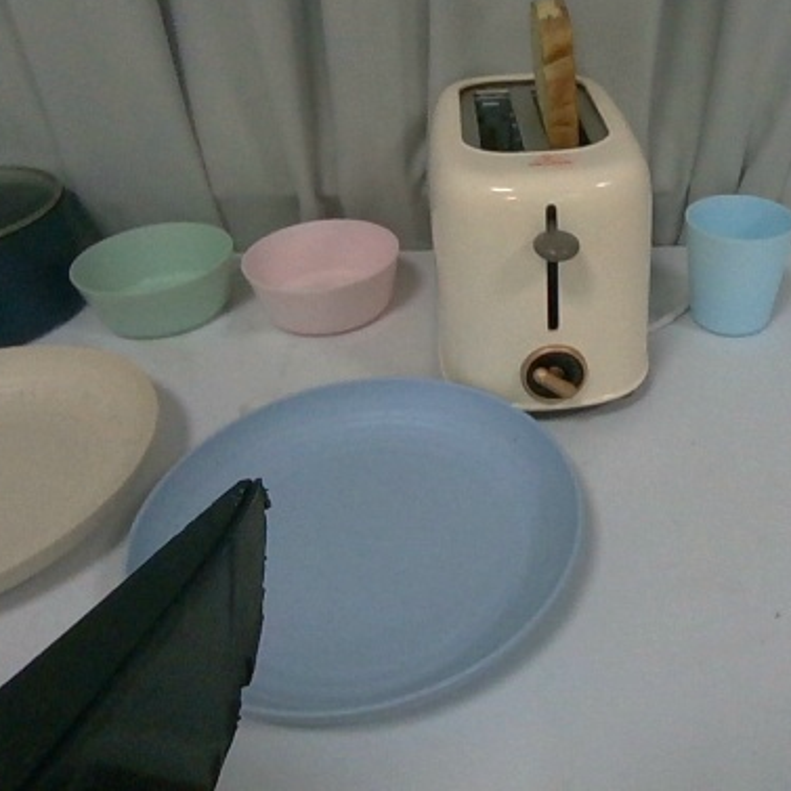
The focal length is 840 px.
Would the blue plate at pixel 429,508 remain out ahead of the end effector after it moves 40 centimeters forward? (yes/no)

No

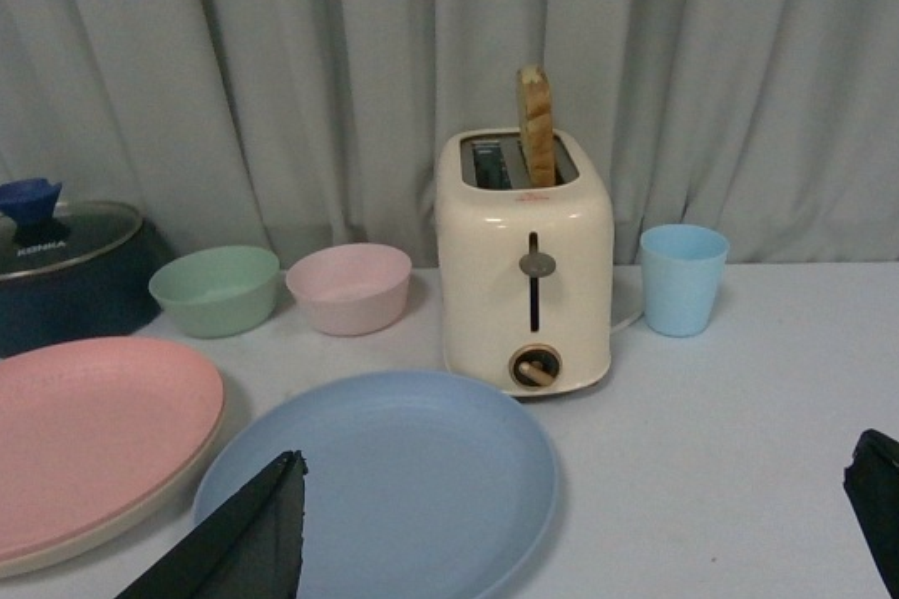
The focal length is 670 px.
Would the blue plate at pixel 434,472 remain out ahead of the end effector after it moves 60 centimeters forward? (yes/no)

No

